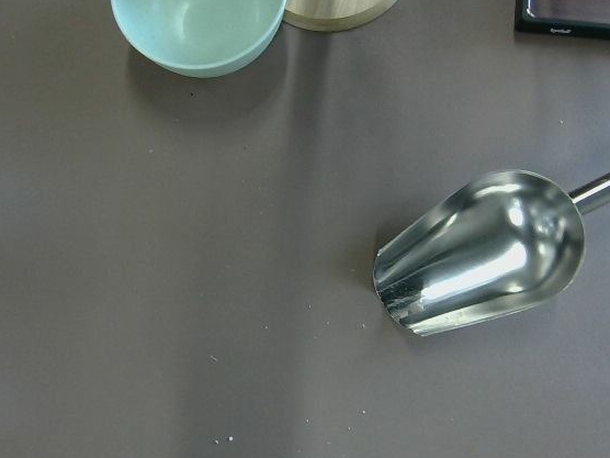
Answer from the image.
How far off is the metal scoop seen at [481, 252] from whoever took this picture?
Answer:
~0.365 meters
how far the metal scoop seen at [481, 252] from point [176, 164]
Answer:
~0.247 meters
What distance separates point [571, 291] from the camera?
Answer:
~0.386 meters
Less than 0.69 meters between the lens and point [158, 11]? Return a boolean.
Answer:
true
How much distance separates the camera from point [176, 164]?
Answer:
~0.415 meters
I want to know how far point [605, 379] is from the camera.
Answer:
~0.377 meters
